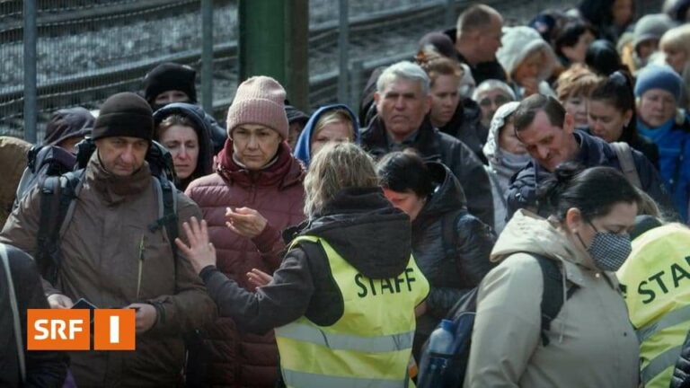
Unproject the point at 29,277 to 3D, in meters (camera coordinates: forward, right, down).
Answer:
(10.44, -1.08, 0.29)

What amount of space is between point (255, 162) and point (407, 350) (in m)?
2.14

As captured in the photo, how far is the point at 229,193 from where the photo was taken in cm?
1357

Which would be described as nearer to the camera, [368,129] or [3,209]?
[3,209]

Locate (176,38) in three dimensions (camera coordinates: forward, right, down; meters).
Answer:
(18.25, -1.01, -0.93)

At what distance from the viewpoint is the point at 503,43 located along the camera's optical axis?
24.2 metres

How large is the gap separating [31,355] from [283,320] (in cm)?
106

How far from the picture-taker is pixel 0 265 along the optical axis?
407 inches

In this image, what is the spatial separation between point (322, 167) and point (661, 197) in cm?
447

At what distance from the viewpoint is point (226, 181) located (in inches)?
538

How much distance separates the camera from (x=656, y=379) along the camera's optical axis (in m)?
11.8

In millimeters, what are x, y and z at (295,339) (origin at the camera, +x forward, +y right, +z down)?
(11370, -186, 545)

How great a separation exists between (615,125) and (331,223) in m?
6.43

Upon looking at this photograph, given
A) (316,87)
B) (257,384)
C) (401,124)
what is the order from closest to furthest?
1. (257,384)
2. (401,124)
3. (316,87)

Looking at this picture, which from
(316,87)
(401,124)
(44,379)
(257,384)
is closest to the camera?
(44,379)

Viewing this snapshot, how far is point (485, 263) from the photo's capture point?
45.1 ft

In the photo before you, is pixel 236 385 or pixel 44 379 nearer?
pixel 44 379

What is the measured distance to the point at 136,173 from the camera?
12.5m

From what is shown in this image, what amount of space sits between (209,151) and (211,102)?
2.96 meters

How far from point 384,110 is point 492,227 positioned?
1271 millimetres

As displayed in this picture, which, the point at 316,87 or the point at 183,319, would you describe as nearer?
the point at 183,319

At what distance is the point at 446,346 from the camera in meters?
11.0

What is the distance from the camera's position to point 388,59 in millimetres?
24489
